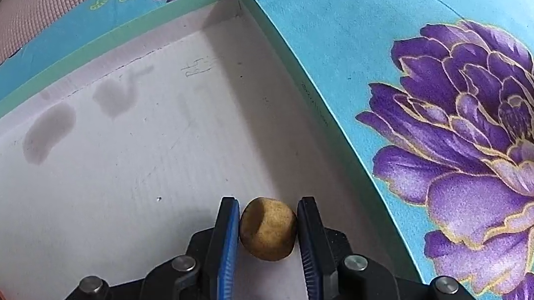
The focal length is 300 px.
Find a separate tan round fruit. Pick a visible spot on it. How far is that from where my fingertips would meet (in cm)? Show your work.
Where the fingertips would meet: at (267, 212), depth ≈ 12.9 cm
Separate tan round fruit: at (267, 226), depth ≈ 10.7 cm
Ahead = object depth − fingertip depth = 10.7 − 12.9 = -2.2 cm
Right of the fingertips ≈ 0.0 cm
Down from the fingertips ≈ -0.1 cm
Distance = √(ahead² + right² + down²) = √((-2.2)² + 0.0² + (-0.1)²) = 2.2 cm
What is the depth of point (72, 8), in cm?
29.2
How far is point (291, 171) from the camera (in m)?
0.14
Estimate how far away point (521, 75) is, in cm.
14.3
